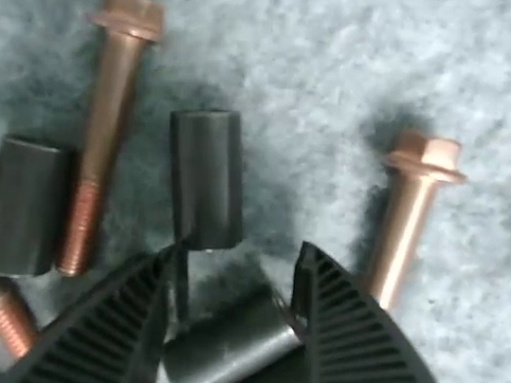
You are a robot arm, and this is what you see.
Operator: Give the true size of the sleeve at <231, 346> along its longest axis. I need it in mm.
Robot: 32mm
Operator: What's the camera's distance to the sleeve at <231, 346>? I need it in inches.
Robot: 5in
